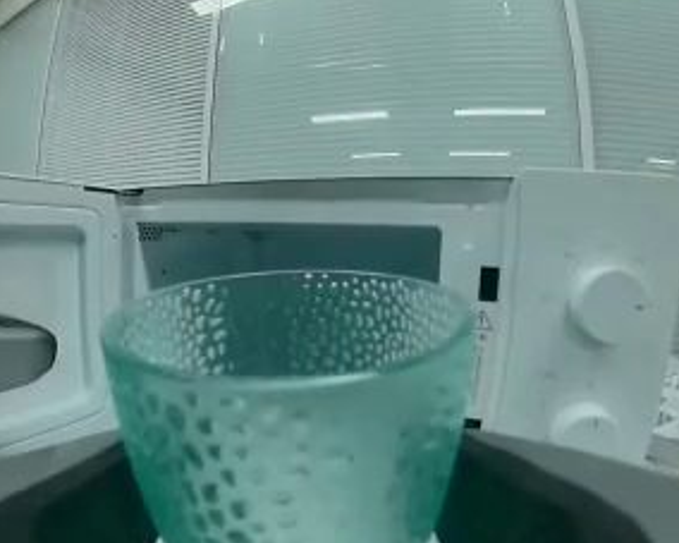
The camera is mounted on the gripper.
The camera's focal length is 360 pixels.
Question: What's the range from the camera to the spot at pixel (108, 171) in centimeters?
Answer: About 120.6 centimetres.

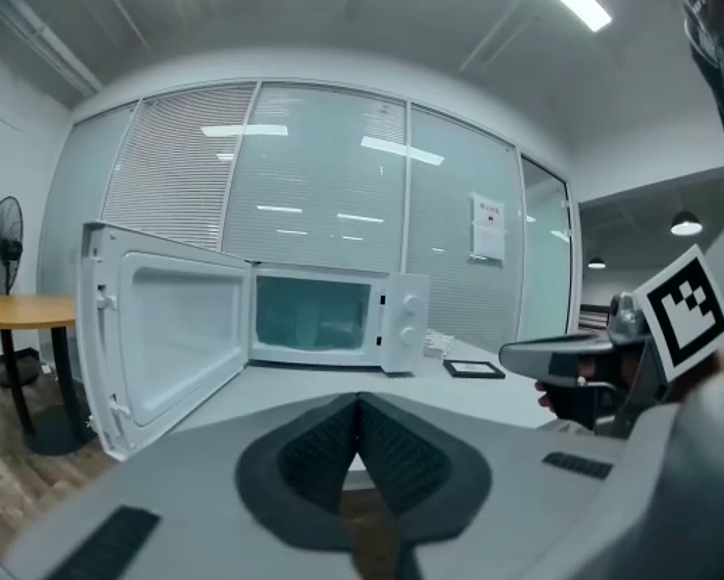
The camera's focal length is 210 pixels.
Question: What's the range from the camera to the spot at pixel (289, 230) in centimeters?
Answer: About 112.1 centimetres.

